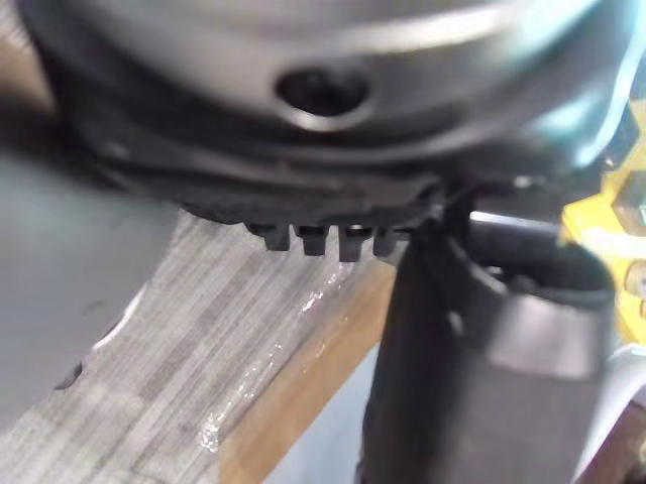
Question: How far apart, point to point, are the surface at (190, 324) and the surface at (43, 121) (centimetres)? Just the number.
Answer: 67.6

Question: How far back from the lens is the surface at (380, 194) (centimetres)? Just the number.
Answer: 5.5

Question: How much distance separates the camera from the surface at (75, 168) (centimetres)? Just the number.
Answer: 6.9

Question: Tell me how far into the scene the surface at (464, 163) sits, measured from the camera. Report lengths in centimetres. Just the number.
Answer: 4.8

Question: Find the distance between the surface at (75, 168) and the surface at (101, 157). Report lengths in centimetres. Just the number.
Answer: 2.1

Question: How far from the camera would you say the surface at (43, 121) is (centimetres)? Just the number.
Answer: 6.1

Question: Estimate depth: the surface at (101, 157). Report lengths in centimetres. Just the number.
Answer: 5.7

